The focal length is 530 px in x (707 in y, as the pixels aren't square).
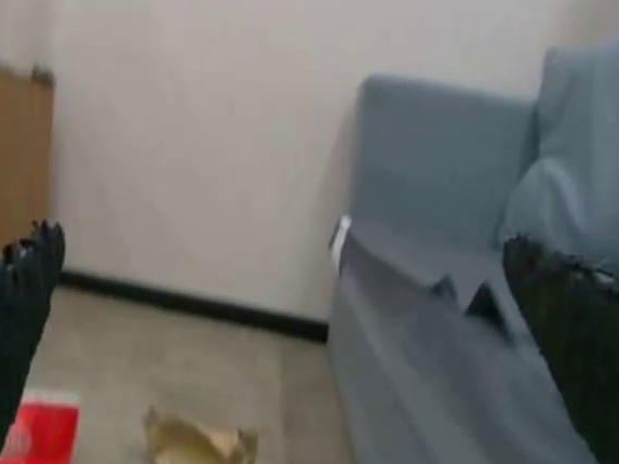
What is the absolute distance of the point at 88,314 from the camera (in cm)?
132.0

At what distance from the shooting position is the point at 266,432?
1005mm

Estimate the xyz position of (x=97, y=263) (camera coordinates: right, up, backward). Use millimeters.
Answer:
(-622, -69, -1471)

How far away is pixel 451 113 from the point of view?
137.5 cm

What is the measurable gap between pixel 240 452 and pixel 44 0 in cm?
116.7

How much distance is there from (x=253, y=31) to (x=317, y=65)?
19.2cm

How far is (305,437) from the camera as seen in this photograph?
1.027m

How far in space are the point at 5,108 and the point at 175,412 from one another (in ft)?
2.106

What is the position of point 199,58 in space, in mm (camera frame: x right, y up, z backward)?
(-315, 367, -1469)

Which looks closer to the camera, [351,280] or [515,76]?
[351,280]

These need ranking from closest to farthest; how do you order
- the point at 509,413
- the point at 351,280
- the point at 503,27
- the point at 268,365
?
the point at 509,413
the point at 351,280
the point at 268,365
the point at 503,27

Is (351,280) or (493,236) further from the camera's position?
(493,236)

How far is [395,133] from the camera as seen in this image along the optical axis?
1.371 m

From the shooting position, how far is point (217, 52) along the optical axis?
57.98 inches

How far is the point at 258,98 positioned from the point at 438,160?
500 mm

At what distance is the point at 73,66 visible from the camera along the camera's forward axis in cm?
143.5

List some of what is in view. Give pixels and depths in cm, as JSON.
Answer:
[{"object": "cup", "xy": [36, 440], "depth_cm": 69.6}]

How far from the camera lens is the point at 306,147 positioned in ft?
4.959
